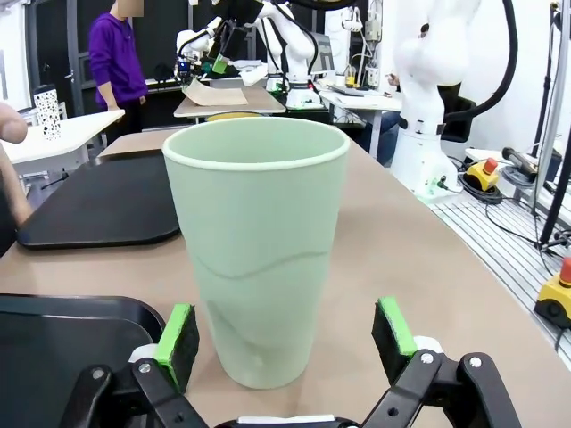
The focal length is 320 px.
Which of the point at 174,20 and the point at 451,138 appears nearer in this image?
the point at 451,138

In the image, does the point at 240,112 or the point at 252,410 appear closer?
the point at 252,410

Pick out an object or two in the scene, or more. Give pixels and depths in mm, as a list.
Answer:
- green tumbler (257, 242): 125 mm

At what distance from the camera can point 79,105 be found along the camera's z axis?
3.777m

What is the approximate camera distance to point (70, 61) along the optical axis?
3.416 meters

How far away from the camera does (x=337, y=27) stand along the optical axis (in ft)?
10.023

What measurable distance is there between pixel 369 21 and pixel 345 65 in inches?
54.22

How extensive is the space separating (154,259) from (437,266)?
29.8cm

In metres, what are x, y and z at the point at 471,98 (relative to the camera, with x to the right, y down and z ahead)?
(1.864, -1.208, 2.699)

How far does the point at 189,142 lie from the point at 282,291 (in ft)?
0.301

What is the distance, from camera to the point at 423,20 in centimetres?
290.3

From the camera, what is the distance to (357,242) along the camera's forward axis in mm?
355

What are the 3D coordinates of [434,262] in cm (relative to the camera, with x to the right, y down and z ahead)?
(16.1, 4.7, 32.0)

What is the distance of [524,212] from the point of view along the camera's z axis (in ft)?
2.424

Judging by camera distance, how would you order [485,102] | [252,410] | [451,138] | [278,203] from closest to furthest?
[278,203], [252,410], [485,102], [451,138]

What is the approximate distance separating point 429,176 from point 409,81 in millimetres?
239

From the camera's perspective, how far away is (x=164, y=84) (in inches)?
140.11

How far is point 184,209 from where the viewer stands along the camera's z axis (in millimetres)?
129
